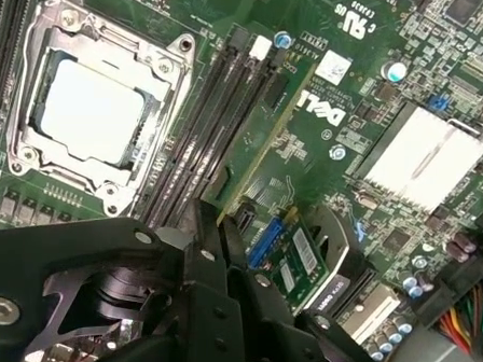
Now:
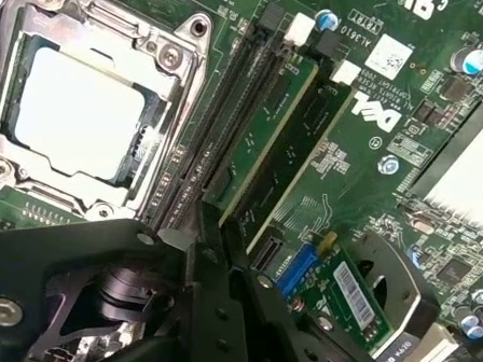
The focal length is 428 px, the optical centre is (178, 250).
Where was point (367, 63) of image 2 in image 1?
[316, 71]
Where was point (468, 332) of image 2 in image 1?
[409, 292]
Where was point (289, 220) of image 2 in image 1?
[260, 197]
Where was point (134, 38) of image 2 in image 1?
[135, 52]
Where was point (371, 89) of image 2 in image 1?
[321, 92]
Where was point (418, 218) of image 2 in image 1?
[364, 195]
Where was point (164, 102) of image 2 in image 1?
[159, 102]
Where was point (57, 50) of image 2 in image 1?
[76, 61]
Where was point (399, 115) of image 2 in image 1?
[344, 113]
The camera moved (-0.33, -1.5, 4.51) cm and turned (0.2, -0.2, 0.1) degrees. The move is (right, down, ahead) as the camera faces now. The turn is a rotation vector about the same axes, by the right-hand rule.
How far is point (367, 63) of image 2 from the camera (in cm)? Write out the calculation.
Match in image 1: (316, 71)
Lens distortion: small
With the camera's turn undone = (316, 71) rotated by (-0.2, 0.2, -0.1) degrees = (317, 72)
Disparity in x = 317 - 367 = -50 px
Pixels from centre = 317 - 178 = 139 px
Depth = (focal length × move right - pixels from centre × move ahead) / disparity = (428 × (-0.33) - 139 × 4.51) / (-50) = (-141.24 - 626.89) / (-50) = -768.13 / (-50) = 15.4 cm
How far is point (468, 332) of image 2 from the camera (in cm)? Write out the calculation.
Match in image 1: (409, 292)
Lens distortion: small
With the camera's turn undone = (409, 292) rotated by (-0.2, 0.2, -0.1) degrees = (411, 293)
Disparity in x = 411 - 468 = -57 px
Pixels from centre = 411 - 178 = 233 px
Depth = (focal length × move right - pixels from centre × move ahead) / disparity = (428 × (-0.33) - 233 × 4.51) / (-57) = (-141.24 - 1050.83) / (-57) = -1192.07 / (-57) = 20.9 cm
